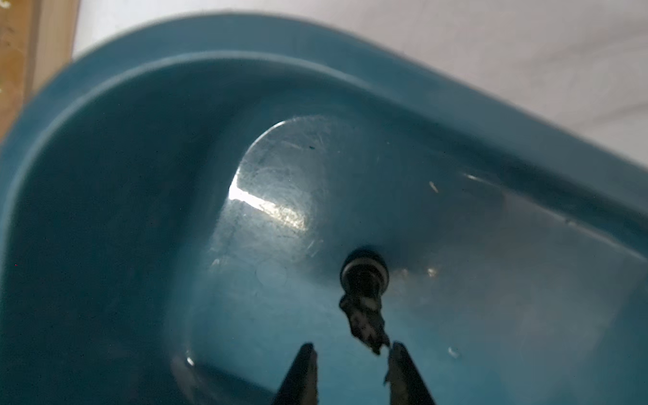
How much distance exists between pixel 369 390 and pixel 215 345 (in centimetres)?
6.8

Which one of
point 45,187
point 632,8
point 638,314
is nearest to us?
point 45,187

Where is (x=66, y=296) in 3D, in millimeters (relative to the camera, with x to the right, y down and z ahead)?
(-57, 19, 79)

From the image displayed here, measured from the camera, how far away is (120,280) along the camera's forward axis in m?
0.097

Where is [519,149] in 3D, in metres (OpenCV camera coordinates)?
(0.027, -0.007, 0.042)

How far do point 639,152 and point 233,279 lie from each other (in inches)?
5.90

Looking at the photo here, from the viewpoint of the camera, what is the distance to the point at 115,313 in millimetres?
103

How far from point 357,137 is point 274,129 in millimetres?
28

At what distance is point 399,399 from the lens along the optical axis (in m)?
0.075

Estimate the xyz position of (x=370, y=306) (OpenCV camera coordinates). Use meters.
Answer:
(0.015, 0.030, 0.102)

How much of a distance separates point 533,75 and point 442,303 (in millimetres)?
82

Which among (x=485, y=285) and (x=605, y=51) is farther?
(x=485, y=285)

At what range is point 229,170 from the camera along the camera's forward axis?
0.115m

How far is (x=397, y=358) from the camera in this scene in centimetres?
8.6

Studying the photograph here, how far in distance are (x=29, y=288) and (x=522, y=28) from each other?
13.6 cm

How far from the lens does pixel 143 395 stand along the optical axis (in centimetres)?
13.0

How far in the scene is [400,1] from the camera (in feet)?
0.308

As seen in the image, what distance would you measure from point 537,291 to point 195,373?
0.141m

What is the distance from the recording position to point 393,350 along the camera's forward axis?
9.0cm

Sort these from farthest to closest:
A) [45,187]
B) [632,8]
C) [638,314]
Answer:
[638,314], [632,8], [45,187]

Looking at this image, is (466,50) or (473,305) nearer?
(466,50)

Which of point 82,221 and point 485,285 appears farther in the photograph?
point 485,285

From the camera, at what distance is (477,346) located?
128mm
